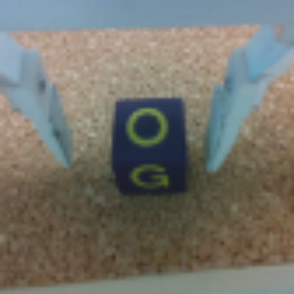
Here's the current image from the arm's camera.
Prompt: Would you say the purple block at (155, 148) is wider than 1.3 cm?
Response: yes

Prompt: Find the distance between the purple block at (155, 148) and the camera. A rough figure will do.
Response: 0.17 m

